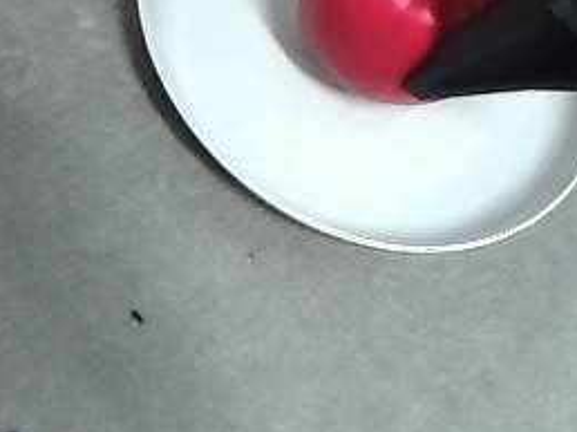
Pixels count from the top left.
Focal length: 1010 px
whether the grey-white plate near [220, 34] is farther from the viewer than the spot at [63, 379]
yes
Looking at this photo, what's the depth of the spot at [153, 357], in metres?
around 0.327 m
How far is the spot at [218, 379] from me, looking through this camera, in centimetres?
around 33.0 cm
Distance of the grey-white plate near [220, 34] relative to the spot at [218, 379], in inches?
around 4.9 in
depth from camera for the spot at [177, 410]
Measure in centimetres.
around 32.3 cm
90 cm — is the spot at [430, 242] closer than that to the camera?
yes
